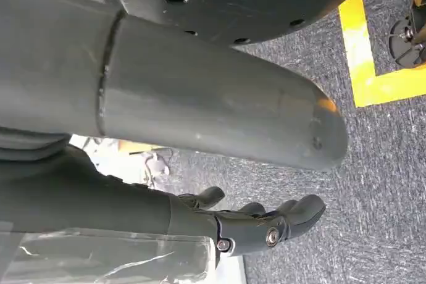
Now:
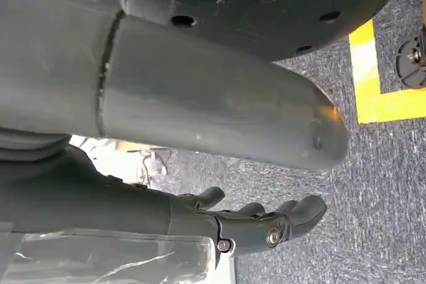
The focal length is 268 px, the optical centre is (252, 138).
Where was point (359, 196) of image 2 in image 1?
[360, 179]
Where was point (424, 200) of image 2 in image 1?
[425, 178]
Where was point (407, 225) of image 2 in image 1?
[410, 204]
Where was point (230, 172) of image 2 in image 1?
[232, 166]
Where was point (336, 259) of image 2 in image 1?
[343, 243]
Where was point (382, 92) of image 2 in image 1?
[377, 74]
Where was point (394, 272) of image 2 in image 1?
[400, 251]
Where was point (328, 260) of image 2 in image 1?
[334, 245]
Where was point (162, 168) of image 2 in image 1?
[164, 168]
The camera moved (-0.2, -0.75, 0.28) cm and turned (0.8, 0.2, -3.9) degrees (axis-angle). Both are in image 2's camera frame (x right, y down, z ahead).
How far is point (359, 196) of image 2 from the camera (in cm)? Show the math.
In image 1: (360, 179)
Lens distortion: small
With the camera's turn undone = (360, 179) rotated by (-0.8, -0.2, 3.9) degrees = (356, 190)
Disparity in y = 190 - 196 = -6 px, too small to triangulate
Estimated depth ≈ 40.7 cm
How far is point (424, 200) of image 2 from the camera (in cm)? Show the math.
In image 1: (425, 178)
Lens distortion: small
With the camera's turn undone = (425, 178) rotated by (-0.8, -0.2, 3.9) degrees = (421, 193)
Disparity in y = 193 - 200 = -7 px, too small to triangulate
Estimated depth ≈ 33.4 cm
